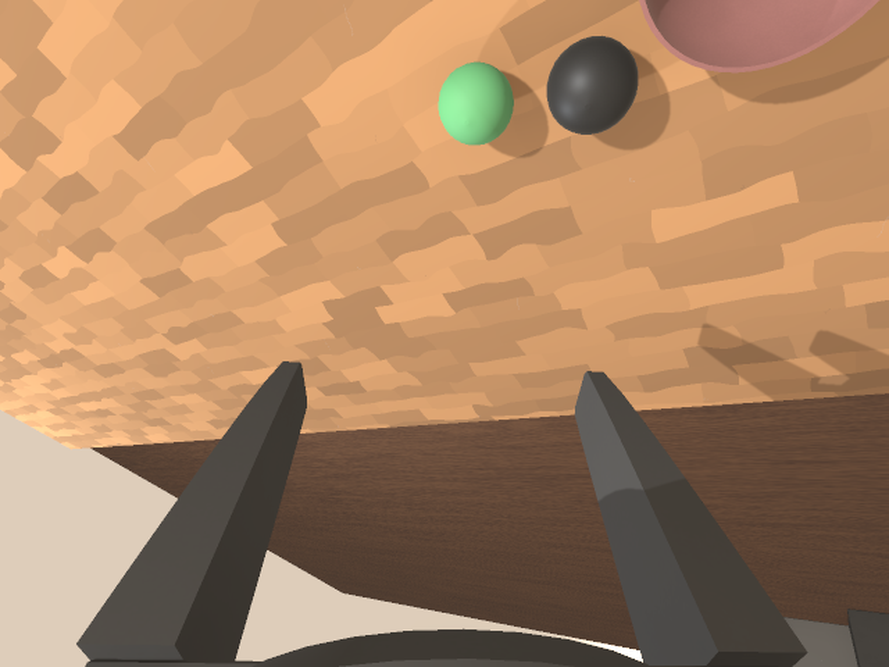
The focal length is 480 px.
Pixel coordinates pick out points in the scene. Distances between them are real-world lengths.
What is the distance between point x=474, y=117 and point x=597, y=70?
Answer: 6.0 cm
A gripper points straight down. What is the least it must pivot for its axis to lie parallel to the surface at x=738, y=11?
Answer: 34°
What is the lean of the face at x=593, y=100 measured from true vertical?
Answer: 80°
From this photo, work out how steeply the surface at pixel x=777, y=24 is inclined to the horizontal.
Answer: 62°
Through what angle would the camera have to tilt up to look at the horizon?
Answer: 38°
